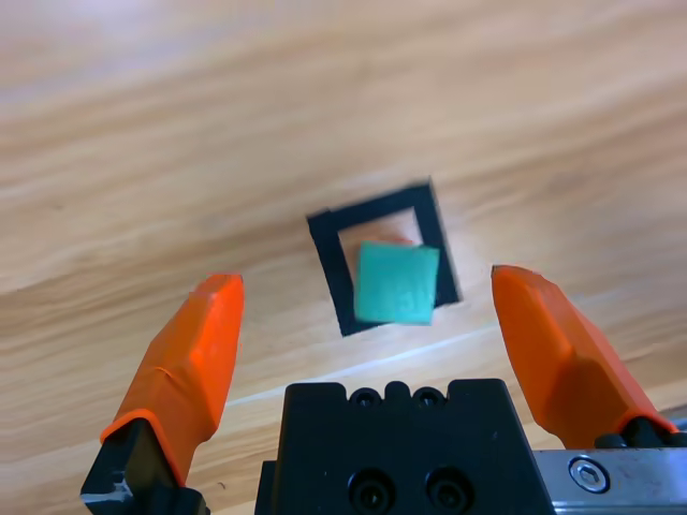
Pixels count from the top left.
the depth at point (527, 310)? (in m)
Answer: About 0.110 m.
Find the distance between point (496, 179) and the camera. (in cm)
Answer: About 33.9 cm.
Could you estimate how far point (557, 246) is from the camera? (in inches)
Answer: About 13.6 in.
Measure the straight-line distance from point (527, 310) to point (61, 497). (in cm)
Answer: About 43.3 cm.
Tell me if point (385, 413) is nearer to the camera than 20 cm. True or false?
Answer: True.
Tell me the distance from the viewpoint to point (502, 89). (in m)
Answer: About 0.331 m.
